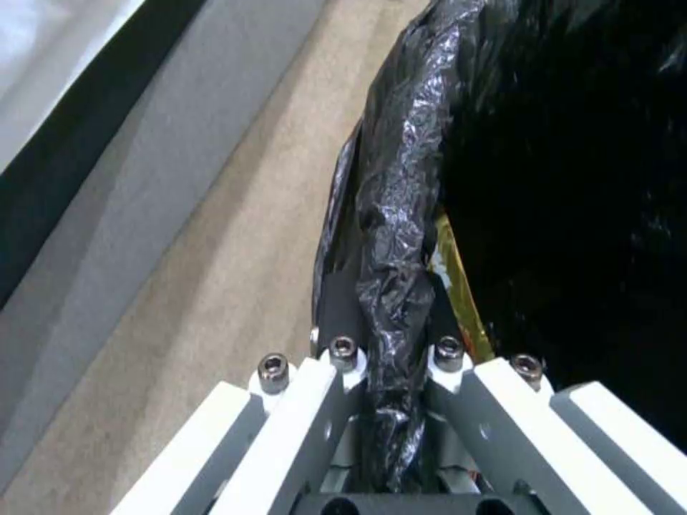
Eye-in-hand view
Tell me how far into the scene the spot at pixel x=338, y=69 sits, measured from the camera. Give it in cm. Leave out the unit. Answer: 66
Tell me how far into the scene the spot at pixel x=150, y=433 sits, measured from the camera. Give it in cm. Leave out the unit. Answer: 44
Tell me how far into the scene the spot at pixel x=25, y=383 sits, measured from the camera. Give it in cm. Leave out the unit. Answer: 40
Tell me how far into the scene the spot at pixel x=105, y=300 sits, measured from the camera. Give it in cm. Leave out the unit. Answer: 46
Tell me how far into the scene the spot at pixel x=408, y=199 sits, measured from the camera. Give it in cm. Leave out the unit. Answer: 11
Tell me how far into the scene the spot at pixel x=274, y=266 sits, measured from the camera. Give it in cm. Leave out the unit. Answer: 51
